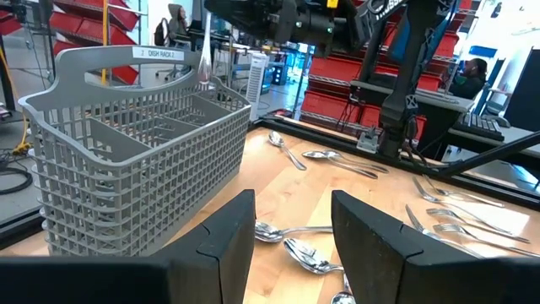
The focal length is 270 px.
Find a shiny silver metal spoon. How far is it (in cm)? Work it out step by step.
Position in the image: (312, 261)
Edges: (283, 241), (330, 271)
Size in pixels = √((330 - 283)² + (271 - 241)²) = 56 px
True size ≈ 6.6 cm
Distance from the camera = focal length · true size / size in pixels = 270 · 6.6 / 56 = 31.8 cm
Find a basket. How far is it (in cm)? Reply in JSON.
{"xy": [111, 205], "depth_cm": 23.6}
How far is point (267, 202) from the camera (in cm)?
44.6
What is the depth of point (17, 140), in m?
2.064
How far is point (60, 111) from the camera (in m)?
0.249
